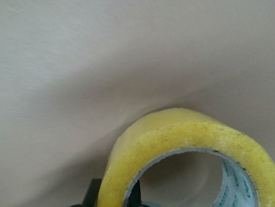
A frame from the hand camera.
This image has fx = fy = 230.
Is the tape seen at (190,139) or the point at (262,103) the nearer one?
tape seen at (190,139)

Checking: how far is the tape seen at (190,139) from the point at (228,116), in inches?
3.7

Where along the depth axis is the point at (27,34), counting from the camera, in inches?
6.5

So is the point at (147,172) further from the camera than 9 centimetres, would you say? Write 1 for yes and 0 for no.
1

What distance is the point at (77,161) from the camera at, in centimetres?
18.8

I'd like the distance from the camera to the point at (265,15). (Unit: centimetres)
19.5

